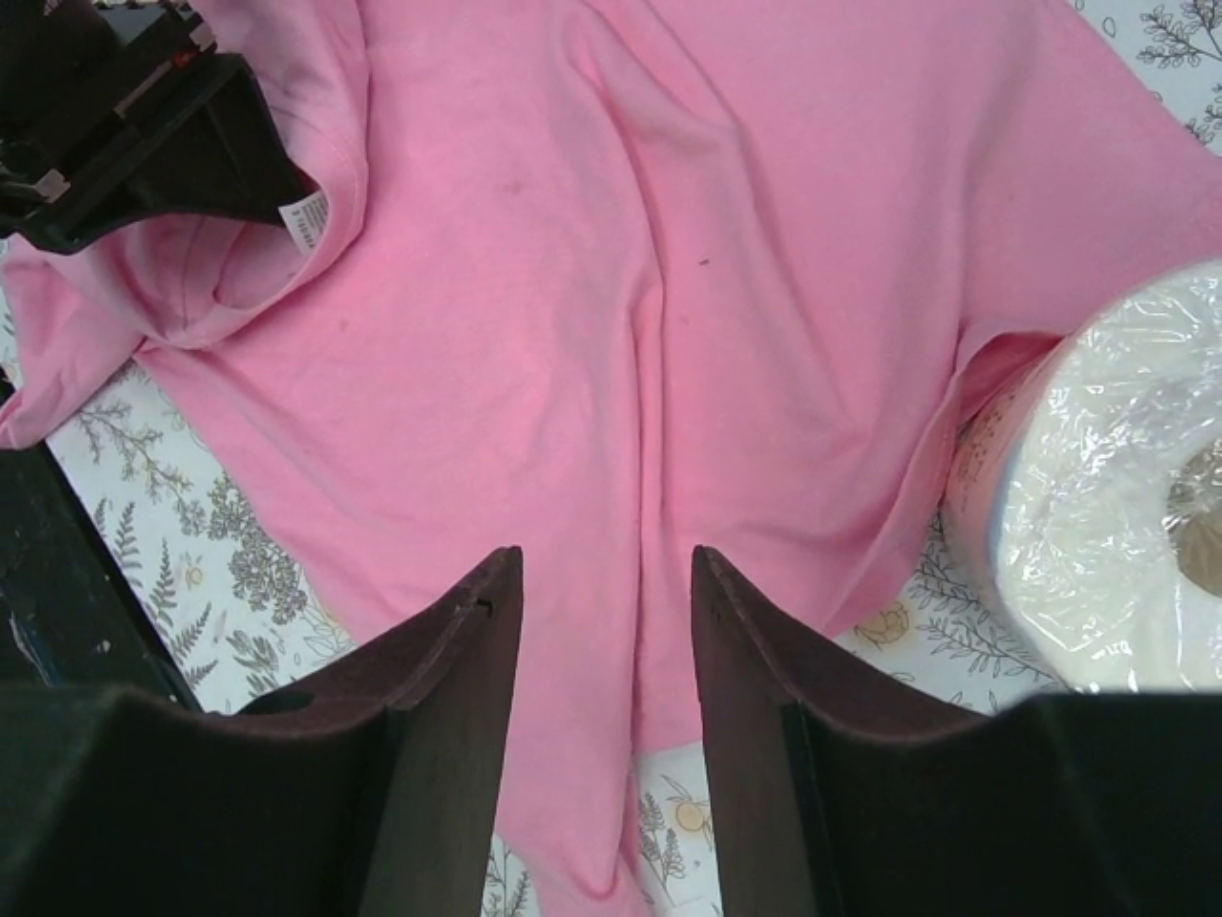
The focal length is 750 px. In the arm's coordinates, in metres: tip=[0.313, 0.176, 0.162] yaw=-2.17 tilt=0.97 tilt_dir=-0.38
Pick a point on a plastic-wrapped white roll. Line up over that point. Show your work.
Plastic-wrapped white roll: at (1083, 495)
Spot straight below the gripper: (724, 541)
Error right in the picture: about 0.095 m
Error up in the picture: about 0.014 m
Picture right, in the arm's axes = (cos(yaw), sin(yaw)) = (cos(-2.17), sin(-2.17)) = (-0.564, -0.826)
Picture up, in the arm's axes = (-sin(yaw), cos(yaw)) = (0.826, -0.564)
Move = error right * picture right + error up * picture up = 0.095 * (-0.564, -0.826) + 0.014 * (0.826, -0.564) = (-0.042, -0.086) m
Goal = tip + move = (0.313, 0.176) + (-0.042, -0.086) = (0.271, 0.090) m
Distance to move = sqrt((-0.042)^2 + (-0.086)^2) = 0.096 m
Lined up before the move (within 0.02 m)? 0.096 >= 0.02, so no
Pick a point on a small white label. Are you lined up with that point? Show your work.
Small white label: at (302, 218)
Spot straight below the gripper: (724, 541)
Error right in the picture: about -0.173 m
Error up in the picture: about 0.134 m
Picture right, in the arm's axes = (cos(yaw), sin(yaw)) = (cos(-2.17), sin(-2.17)) = (-0.564, -0.826)
Picture up, in the arm's axes = (-sin(yaw), cos(yaw)) = (0.826, -0.564)
Move = error right * picture right + error up * picture up = -0.173 * (-0.564, -0.826) + 0.134 * (0.826, -0.564) = (0.208, 0.067) m
Goal = tip + move = (0.313, 0.176) + (0.208, 0.067) = (0.521, 0.243) m
Distance to move = sqrt(0.208^2 + 0.067^2) = 0.219 m
Lined up (within 0.02 m)? 0.219 >= 0.02, so no
